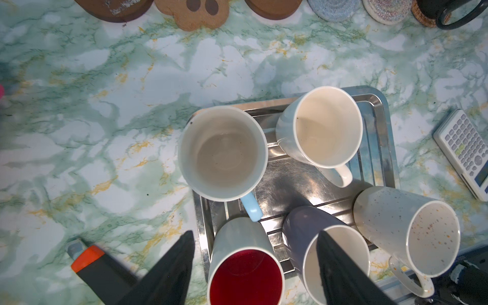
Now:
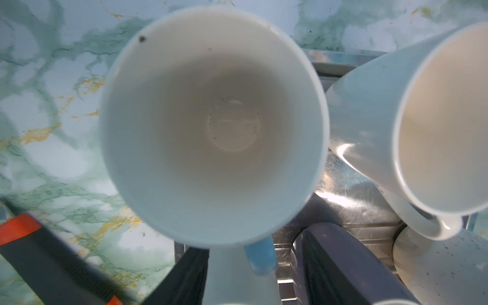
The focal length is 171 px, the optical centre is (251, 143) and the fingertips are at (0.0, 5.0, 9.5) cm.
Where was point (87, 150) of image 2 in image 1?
[135, 190]
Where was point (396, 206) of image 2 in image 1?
[329, 177]
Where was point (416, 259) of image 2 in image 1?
[363, 214]
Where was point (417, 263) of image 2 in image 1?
[363, 216]
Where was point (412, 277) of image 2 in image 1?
[364, 227]
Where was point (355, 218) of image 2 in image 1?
[321, 199]
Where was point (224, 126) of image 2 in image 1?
[222, 156]
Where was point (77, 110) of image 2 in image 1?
[127, 165]
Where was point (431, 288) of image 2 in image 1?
[373, 229]
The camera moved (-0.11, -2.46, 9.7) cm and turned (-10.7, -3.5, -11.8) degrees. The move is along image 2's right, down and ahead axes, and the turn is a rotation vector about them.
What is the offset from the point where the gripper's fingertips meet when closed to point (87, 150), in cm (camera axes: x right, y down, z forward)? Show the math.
In image 1: (135, 190)
Lens distortion: small
Without the rotation = (135, 190) rotated by (10.7, 3.5, 11.8) degrees = (148, 134)
Parallax in x = 148 − 87 = 61 px
Pixels from centre = 148 − 251 = -103 px
Depth = (focal length × move right − pixels from centre × move ahead) ÷ parallax = (171 × (-0.11) − (-103) × 9.7) ÷ 61 = (-18.81 − (-999.1)) ÷ 61 = 980.29 ÷ 61 = 16.1 cm
Right of the camera = (x − centre x) × depth ÷ focal length = (87 − 251) × 16.1 ÷ 171 = -15.4 cm
Down from the camera = (y − centre y) × depth ÷ focal length = (150 − 143) × 16.1 ÷ 171 = 0.7 cm
From the fingertips = (right, down, depth) − fingertips = (-15.4, 0.7, 16.1) − (0.0, 5.0, 9.5) = (-15.4, -4.3, 6.6) cm
Between the fingers? no
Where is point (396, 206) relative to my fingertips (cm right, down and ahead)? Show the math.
In image 1: (329, 177)
Lens distortion: small
Without the rotation = (329, 177) rotated by (10.7, 3.5, 11.8) degrees = (334, 162)
Parallax in x = 334 − 396 = -62 px
Pixels from centre = 334 − 251 = 83 px
Depth = (focal length × move right − pixels from centre × move ahead) ÷ parallax = (171 × (-0.11) − 83 × 9.7) ÷ (-62) = (-18.81 − 805.1) ÷ (-62) = -823.91 ÷ (-62) = 13.3 cm
Right of the camera ≈ 11.2 cm
Down from the camera ≈ 4.6 cm
From the fingertips = (right, down, depth) − fingertips = (11.2, 4.6, 13.3) − (0.0, 5.0, 9.5) = (11.2, -0.4, 3.8) cm
Between the fingers? no
